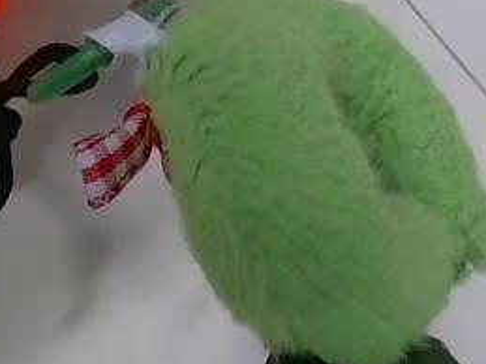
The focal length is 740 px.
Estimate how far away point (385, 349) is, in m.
0.078
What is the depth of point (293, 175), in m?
0.079
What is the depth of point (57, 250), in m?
0.184
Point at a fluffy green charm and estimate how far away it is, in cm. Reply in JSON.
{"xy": [338, 212], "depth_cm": 7.9}
